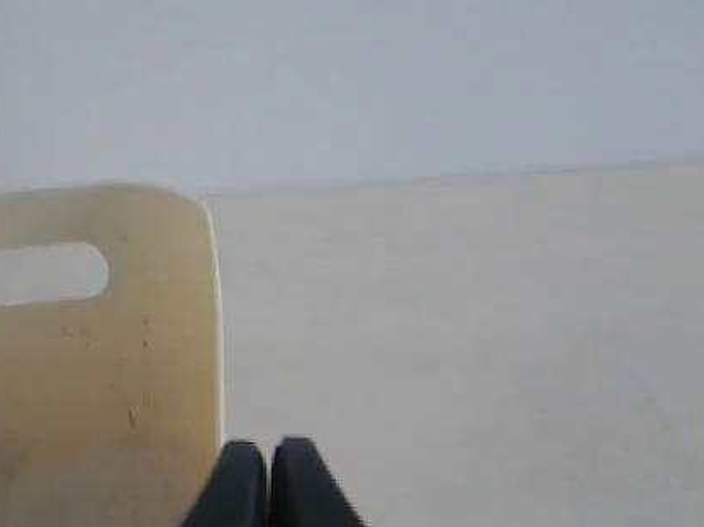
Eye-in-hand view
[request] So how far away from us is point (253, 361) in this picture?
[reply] 0.481 m
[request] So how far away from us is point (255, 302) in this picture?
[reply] 0.538 m
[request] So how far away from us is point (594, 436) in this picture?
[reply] 0.421 m
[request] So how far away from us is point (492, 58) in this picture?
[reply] 0.644 m
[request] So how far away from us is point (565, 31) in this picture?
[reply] 0.638 m
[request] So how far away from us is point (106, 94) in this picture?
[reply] 0.634 m
